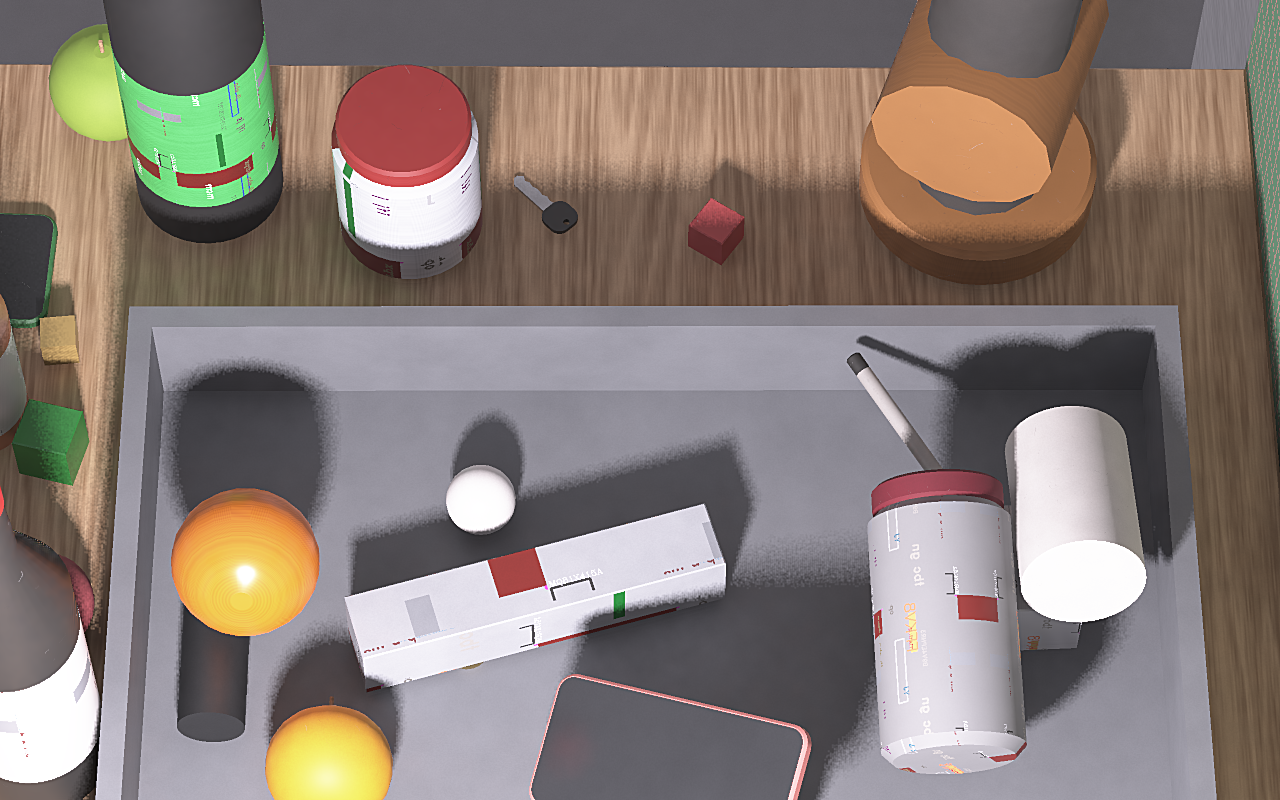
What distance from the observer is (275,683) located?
2.377 metres

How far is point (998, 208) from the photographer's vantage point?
249.5cm

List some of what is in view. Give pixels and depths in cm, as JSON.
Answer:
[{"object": "mug", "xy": [1074, 514], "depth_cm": 228.5}, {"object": "block", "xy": [716, 231], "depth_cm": 250.5}]

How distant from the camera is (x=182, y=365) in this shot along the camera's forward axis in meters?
2.448

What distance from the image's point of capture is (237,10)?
235.2cm

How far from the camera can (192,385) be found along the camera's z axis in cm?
246.8

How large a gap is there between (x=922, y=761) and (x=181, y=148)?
1.841 ft

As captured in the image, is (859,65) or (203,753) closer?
(203,753)

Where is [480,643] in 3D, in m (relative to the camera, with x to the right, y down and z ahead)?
(-0.089, 0.136, 2.359)

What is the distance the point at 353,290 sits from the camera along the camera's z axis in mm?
2512

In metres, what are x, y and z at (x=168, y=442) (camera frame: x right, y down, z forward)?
(-0.274, 0.025, 2.456)

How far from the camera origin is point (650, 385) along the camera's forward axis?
8.101 ft

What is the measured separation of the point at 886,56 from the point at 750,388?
0.516 m

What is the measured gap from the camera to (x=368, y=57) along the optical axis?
2.925 m

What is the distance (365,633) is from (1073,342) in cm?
44.1

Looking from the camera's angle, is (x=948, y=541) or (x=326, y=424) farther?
(x=326, y=424)

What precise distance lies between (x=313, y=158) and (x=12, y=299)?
20.3cm
